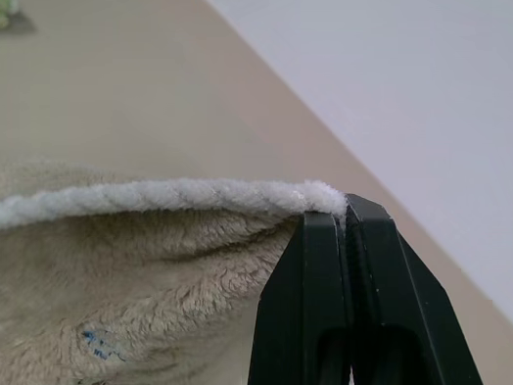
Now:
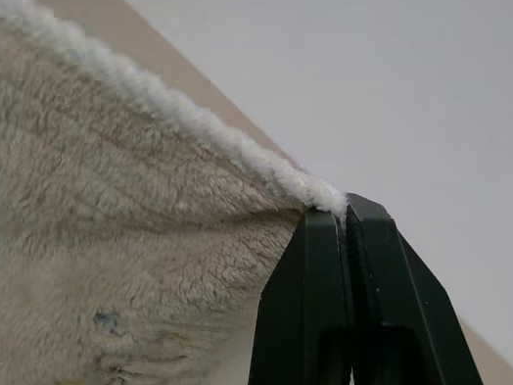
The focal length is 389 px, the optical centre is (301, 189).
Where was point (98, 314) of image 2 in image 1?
moved
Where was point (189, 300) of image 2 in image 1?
moved
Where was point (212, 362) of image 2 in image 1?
moved
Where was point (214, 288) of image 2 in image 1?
moved
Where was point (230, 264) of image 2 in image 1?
moved
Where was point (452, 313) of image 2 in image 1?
on the gripper
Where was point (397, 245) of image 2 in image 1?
on the gripper
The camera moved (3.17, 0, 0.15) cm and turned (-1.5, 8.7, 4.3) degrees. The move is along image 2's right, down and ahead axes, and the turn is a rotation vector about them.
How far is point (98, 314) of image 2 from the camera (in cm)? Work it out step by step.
Same point in image 1: it moved, so can't triangulate
Estimated depth ≈ 10.0 cm
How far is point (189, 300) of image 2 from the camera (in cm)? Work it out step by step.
Same point in image 1: it moved, so can't triangulate
Estimated depth ≈ 9.6 cm
